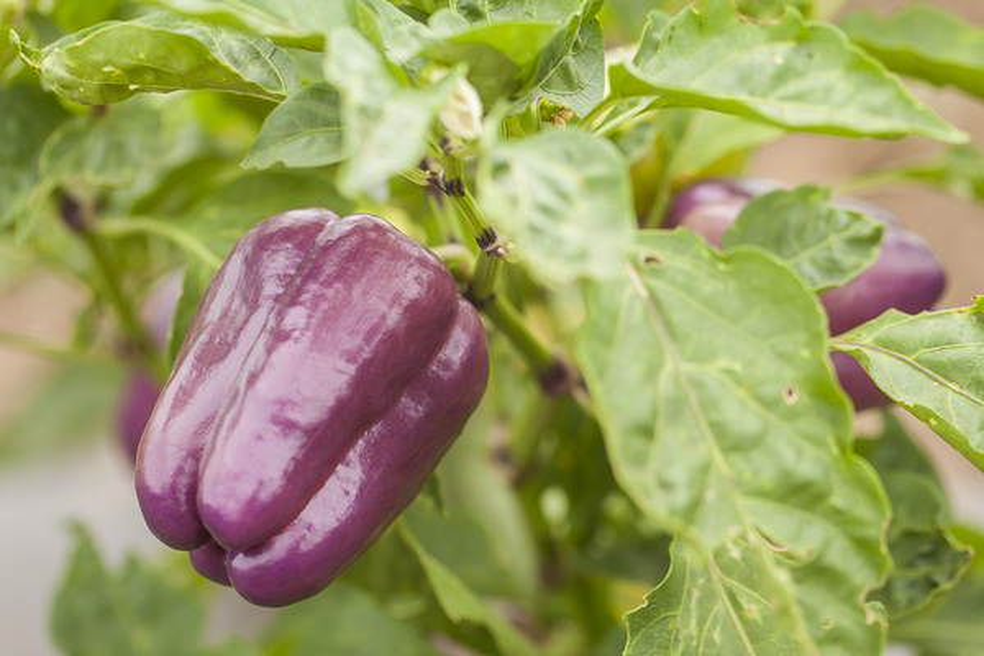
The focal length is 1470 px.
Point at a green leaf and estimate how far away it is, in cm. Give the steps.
Position in the image: (735, 451)
Edges: (660, 232), (801, 651)
Size in pixels = √((801 - 660)² + (651 - 232)²) = 442 px
Actual size ≈ 9.7 cm
Depth = focal length · actual size / size in pixels = 1470 · 9.7 / 442 = 32.3 cm
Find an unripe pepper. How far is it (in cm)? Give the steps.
Position in the image: (307, 402)
Edges: (209, 576), (405, 238)
Size in pixels = √((405 - 209)² + (576 - 238)²) = 391 px
Actual size ≈ 9.4 cm
Depth = focal length · actual size / size in pixels = 1470 · 9.4 / 391 = 35.3 cm
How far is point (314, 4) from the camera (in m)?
0.340
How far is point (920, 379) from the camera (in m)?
0.372
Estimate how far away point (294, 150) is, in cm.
34.5
